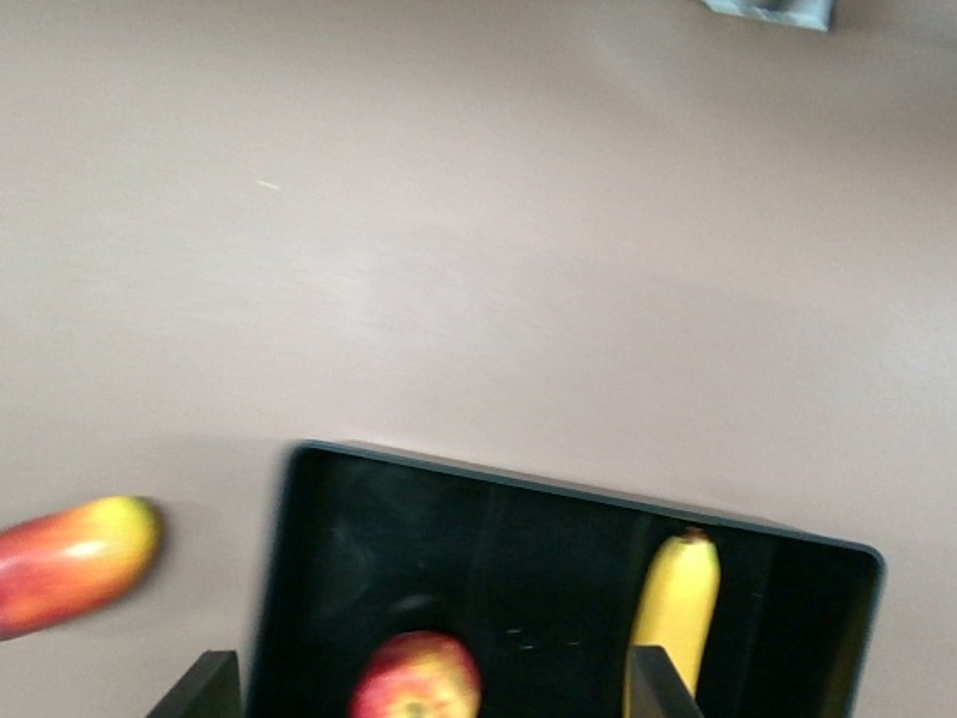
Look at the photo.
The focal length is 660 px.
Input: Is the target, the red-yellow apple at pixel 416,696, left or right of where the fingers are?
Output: left
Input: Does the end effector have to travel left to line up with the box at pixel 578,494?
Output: Nope.
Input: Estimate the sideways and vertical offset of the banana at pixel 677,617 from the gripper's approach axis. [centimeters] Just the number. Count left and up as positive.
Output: [-12.8, -8.1]
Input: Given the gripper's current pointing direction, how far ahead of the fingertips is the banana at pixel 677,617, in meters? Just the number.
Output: 0.226
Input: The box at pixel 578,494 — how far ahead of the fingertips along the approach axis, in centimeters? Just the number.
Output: 20.5
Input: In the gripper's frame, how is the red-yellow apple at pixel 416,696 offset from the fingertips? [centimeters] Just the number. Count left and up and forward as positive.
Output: [2.6, -11.6, 20.0]
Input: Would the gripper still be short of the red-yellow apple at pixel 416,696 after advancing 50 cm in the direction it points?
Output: Nope.
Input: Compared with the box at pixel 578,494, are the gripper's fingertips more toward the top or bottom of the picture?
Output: Bottom.
